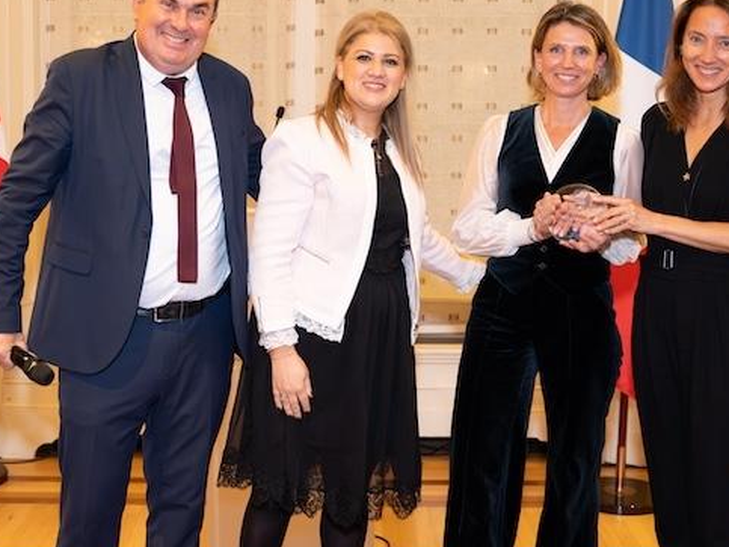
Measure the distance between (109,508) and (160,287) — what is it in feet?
1.73

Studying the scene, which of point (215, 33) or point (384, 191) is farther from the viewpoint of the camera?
point (215, 33)

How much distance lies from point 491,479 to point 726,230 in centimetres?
86

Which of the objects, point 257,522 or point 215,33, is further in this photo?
point 215,33

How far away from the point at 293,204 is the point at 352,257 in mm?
183

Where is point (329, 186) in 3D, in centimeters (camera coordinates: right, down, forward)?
(-8, -20, 267)

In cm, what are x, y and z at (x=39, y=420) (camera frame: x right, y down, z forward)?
(-142, 65, 517)

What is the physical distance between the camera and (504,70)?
17.5 ft

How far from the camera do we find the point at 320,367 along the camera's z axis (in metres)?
2.69

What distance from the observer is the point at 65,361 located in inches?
103

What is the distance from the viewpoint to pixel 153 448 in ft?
9.15

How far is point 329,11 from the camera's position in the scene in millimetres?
5273

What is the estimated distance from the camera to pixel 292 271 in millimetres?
2684

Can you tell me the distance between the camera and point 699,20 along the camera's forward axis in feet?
9.17

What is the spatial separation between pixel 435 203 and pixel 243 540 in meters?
2.87

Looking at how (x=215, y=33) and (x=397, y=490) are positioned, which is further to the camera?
(x=215, y=33)

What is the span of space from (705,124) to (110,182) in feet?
4.68

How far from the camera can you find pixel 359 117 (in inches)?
109

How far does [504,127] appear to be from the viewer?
3007 millimetres

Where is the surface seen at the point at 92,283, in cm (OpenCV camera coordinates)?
(-60, 2, 259)

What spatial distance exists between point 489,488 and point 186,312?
0.92 m
